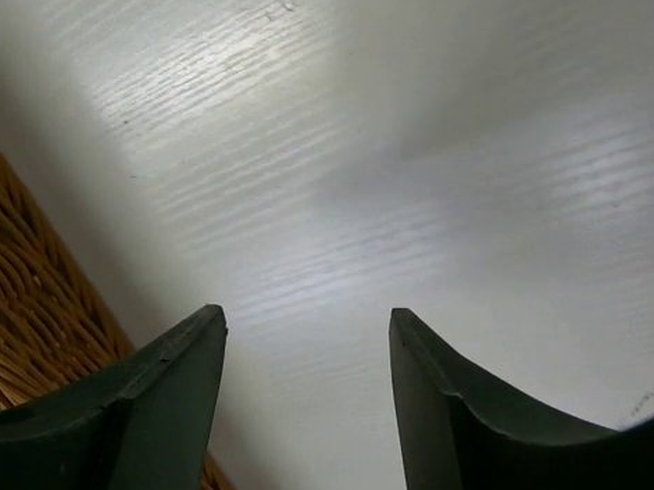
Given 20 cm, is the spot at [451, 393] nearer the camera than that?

Yep

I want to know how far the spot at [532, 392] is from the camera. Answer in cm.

Roughly 22.4 cm

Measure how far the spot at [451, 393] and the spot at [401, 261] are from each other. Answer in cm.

Roughly 12.1 cm

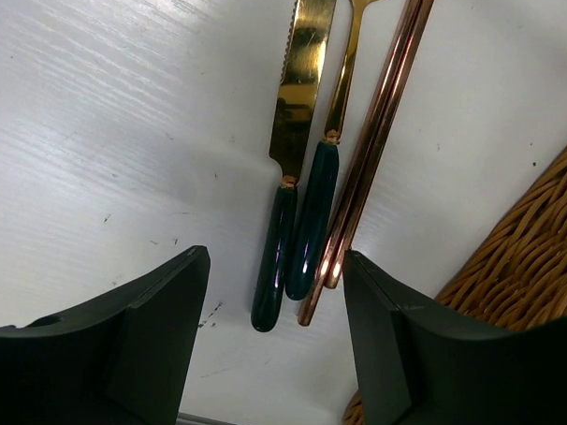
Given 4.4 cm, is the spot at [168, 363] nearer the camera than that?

Nope

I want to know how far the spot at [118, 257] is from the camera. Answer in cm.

Roughly 17.3 cm

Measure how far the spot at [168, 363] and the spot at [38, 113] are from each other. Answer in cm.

Roughly 10.9 cm

